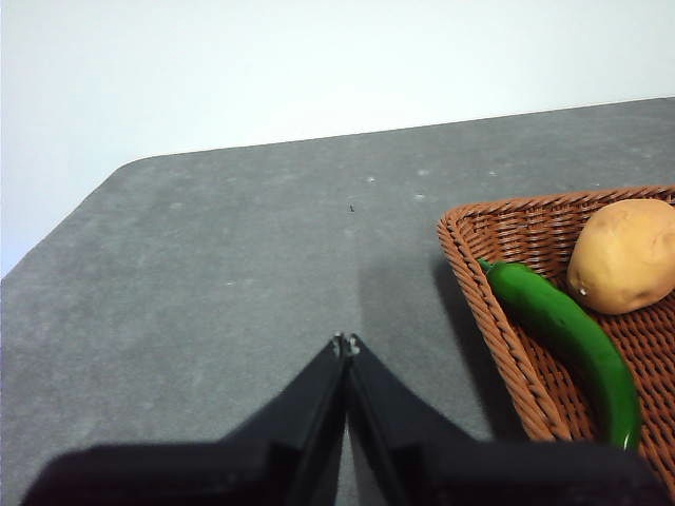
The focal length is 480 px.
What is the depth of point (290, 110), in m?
0.731
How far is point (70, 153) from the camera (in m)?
0.743
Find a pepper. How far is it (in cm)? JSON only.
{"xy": [570, 332], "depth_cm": 26.3}
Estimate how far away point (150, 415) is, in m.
0.292
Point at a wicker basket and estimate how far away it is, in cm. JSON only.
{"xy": [475, 265], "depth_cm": 29.2}
